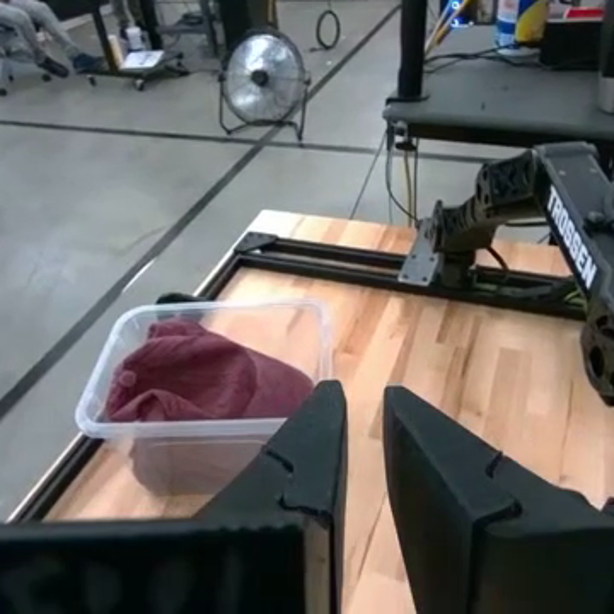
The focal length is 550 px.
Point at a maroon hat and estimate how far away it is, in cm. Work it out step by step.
Position in the image: (195, 376)
Endpoints: (116, 370), (295, 370)
Size in the image = 295 - 116 = 179 px
Physical size ~ 19.5 cm
Depth = focal length * physical size / size in the image = 550 * 19.5 / 179 = 59.9 cm
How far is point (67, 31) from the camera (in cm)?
478.2
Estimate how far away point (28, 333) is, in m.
2.251
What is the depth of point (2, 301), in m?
2.425
